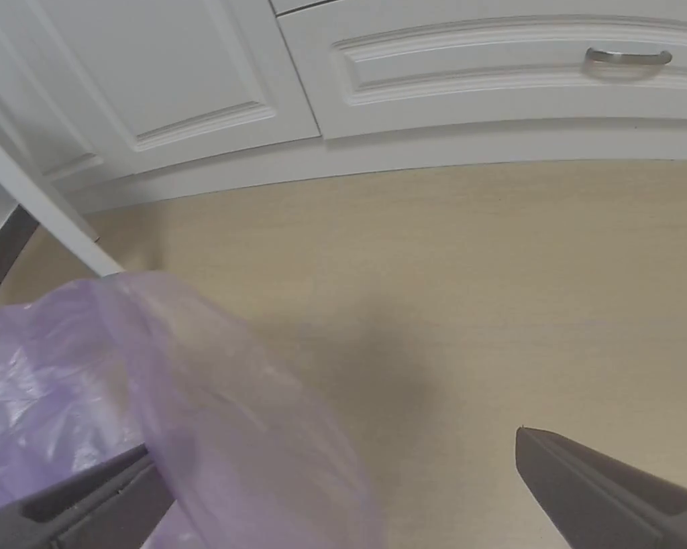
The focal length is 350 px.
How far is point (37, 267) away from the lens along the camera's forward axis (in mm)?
720

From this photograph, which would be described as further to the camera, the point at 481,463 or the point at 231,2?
the point at 231,2

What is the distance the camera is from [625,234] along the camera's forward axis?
13.77 inches

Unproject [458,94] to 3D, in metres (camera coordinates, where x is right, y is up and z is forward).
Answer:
(0.141, 0.220, 0.382)

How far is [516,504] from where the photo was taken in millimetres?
245

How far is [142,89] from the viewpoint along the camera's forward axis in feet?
1.45

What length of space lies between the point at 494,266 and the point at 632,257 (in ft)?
0.56

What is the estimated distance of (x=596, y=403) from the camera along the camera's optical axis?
0.874 ft

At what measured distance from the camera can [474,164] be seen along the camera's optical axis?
1.577 feet

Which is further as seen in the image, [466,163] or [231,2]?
[466,163]

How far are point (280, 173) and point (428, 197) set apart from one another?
24.8cm

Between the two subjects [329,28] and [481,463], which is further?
[329,28]

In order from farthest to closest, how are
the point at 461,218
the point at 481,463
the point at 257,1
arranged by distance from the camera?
1. the point at 461,218
2. the point at 257,1
3. the point at 481,463

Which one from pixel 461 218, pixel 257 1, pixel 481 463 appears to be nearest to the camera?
pixel 481 463

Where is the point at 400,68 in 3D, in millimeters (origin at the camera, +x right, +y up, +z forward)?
(67, 243, 370)

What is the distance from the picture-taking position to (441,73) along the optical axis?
14.38 inches

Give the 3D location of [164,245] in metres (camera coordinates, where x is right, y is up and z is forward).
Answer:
(-0.322, 0.051, 0.585)

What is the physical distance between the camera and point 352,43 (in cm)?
35.5

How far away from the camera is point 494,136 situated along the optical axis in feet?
1.41

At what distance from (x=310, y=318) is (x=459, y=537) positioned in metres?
0.28

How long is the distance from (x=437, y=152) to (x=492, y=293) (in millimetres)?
230

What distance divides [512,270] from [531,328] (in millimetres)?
74

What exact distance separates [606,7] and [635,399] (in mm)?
396
